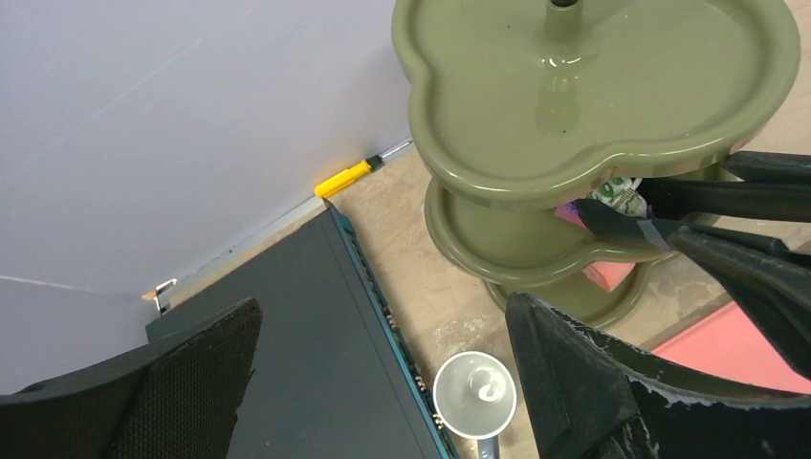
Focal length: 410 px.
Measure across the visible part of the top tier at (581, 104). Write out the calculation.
True size ≈ 16.9 cm
Edge pixels: (410, 104), (779, 104)
Size in pixels = 779 - 410 = 369 px
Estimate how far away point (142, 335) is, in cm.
57.1
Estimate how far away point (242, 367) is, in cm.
13.0
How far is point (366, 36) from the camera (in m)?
0.40
